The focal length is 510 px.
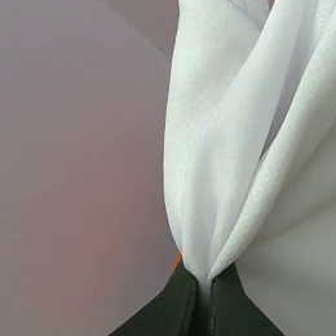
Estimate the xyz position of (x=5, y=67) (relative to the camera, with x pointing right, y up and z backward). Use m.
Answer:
(-0.121, 0.075, -0.403)

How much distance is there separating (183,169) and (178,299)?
40 millimetres

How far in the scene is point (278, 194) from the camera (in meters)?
0.13

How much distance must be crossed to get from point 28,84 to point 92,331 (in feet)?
0.72

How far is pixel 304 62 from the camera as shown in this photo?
12.9cm

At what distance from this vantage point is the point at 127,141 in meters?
0.48

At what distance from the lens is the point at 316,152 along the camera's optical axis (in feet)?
0.43

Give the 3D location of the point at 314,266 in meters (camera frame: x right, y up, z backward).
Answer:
(0.042, -0.028, -0.141)

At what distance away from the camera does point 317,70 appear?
0.401 ft

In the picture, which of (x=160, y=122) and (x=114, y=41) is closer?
(x=114, y=41)

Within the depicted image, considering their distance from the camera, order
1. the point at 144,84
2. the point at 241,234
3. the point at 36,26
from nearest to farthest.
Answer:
the point at 241,234 → the point at 36,26 → the point at 144,84

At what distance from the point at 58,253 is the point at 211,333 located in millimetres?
368

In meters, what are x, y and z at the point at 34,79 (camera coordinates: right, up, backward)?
(-0.104, 0.069, -0.418)

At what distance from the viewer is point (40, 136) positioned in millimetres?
423

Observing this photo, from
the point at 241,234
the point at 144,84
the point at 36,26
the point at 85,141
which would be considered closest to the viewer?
the point at 241,234

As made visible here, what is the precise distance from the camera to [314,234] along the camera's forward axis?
0.14m

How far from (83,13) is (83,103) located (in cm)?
7.5

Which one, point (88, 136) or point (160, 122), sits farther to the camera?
point (160, 122)

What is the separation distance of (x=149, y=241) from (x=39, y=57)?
19.5 cm

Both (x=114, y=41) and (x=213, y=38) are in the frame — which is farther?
(x=114, y=41)

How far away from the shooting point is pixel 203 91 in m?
0.14

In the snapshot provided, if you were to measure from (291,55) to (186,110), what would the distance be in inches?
1.22

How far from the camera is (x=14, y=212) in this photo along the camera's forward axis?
0.41 m
